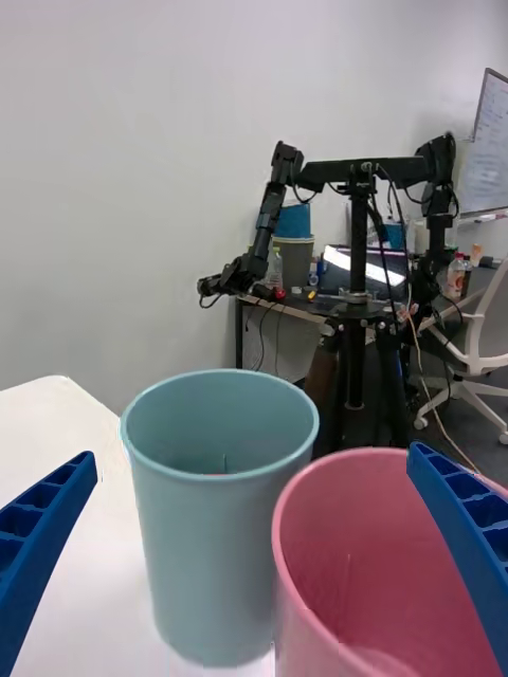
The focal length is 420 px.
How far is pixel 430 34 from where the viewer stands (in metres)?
2.494

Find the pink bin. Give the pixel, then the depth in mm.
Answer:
(361, 592), 339 mm

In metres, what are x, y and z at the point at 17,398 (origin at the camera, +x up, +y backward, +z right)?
(-0.109, -0.795, -0.448)

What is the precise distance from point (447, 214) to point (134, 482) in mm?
743

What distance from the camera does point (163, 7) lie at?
1332 mm

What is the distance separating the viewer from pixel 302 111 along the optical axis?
190.7 cm

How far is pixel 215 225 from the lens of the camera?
1741 mm

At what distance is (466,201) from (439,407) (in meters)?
1.568

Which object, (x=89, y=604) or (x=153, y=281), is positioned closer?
(x=89, y=604)

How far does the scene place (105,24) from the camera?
48.20 inches

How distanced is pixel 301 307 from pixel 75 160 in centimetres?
95.9

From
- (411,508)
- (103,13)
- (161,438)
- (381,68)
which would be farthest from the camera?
(381,68)

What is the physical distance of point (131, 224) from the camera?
1469 millimetres

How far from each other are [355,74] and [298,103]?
47.6 centimetres

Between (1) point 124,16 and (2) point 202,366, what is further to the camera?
(2) point 202,366

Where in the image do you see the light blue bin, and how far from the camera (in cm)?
[217,529], 30.1 cm

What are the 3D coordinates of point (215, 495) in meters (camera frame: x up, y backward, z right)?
(-0.106, -0.285, -0.024)

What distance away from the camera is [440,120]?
290.8 cm

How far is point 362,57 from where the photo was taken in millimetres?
2107
